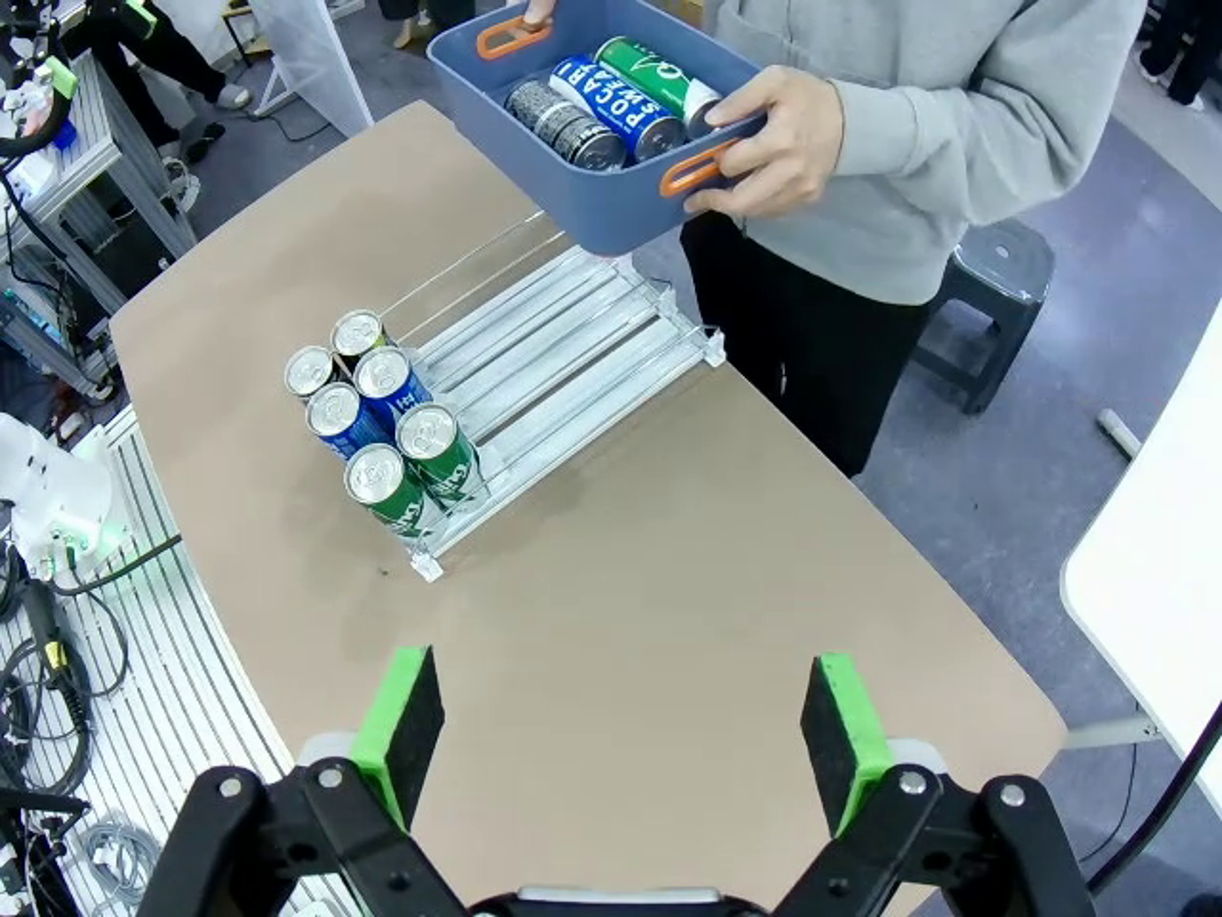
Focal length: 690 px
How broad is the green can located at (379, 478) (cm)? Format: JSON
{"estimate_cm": 4.8}

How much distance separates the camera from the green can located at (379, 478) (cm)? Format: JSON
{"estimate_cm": 53.0}

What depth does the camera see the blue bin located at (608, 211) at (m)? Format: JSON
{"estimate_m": 0.450}

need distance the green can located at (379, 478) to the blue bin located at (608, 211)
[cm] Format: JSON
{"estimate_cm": 27.2}

